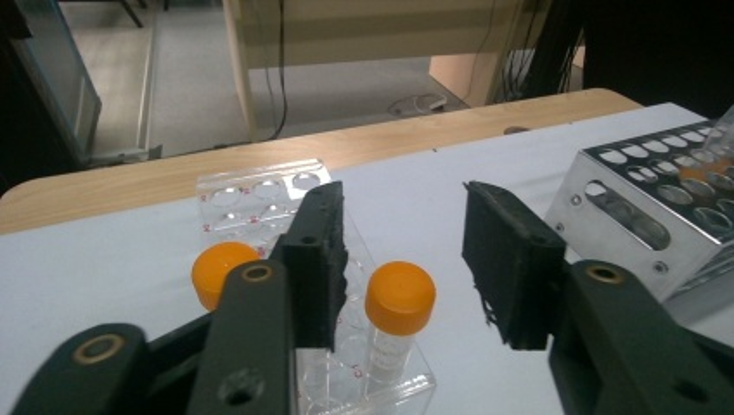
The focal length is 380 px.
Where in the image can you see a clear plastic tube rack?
[262, 184]

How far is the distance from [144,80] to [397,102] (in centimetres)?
137.7

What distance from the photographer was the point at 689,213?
0.740ft

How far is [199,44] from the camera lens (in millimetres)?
2486

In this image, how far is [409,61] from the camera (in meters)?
2.487

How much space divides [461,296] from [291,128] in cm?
158.4

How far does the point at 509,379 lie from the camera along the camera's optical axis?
0.217m

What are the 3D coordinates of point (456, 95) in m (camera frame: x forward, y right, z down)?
(2.121, 0.507, -0.630)

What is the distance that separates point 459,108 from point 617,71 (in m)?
0.865

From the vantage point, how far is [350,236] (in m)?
0.202

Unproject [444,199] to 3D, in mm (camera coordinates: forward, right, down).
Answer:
(336, 69, -7)

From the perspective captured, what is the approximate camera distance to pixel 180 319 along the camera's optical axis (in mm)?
233

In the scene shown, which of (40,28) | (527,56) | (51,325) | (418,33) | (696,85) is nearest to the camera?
(51,325)

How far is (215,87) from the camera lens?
6.594 feet

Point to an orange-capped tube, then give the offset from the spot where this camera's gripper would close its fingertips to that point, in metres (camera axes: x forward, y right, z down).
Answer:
(399,300), offset (-0.002, 0.000, 0.025)

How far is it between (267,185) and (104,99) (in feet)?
6.830

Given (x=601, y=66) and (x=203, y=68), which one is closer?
(x=601, y=66)

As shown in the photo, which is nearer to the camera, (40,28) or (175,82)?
(40,28)

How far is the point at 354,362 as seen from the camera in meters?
0.147
